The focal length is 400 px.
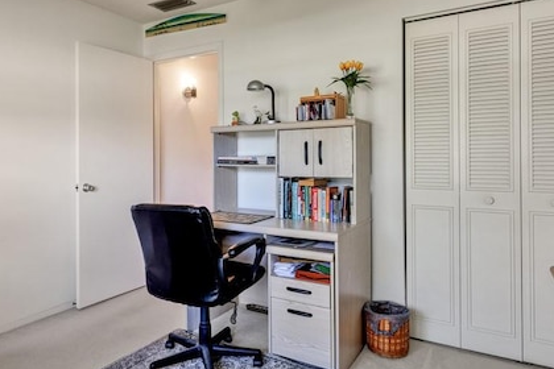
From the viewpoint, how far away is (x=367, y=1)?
8.95 feet

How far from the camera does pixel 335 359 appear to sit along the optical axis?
2225 millimetres

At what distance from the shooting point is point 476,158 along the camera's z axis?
8.25 feet

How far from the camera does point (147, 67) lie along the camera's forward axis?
3.59 m

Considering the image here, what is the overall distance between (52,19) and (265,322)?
2797 millimetres

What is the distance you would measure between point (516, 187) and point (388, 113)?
84cm

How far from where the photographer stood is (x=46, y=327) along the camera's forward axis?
8.94 feet

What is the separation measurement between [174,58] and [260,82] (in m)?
1.09

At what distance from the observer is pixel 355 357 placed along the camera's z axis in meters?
2.44

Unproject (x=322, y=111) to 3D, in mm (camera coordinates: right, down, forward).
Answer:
(292, -487, 2661)

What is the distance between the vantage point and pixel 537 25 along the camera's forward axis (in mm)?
2347

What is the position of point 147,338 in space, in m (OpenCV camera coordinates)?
(-0.86, 1.01, 2.60)

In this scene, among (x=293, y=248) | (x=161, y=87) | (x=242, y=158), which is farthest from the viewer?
(x=161, y=87)

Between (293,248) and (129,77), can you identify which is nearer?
(293,248)

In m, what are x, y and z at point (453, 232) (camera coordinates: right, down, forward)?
(1.07, 0.29, 2.59)

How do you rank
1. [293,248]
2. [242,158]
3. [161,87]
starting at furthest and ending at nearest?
[161,87] > [242,158] > [293,248]

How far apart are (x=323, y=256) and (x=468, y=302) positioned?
101 cm

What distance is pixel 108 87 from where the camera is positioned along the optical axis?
3.24 m

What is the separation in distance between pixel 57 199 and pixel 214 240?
5.63ft

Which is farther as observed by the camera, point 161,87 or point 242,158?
point 161,87

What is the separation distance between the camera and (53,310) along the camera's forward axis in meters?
2.96

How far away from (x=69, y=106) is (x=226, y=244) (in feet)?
5.43
